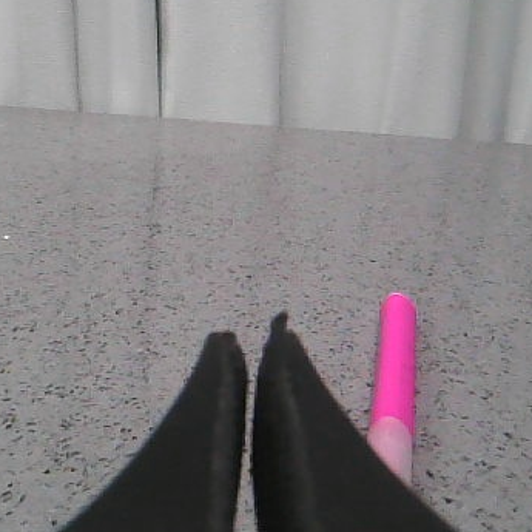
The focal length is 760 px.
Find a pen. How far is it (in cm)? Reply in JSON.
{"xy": [393, 409], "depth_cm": 26.7}
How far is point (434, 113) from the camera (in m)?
0.67
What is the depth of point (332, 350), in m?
0.33
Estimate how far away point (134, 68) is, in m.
0.66
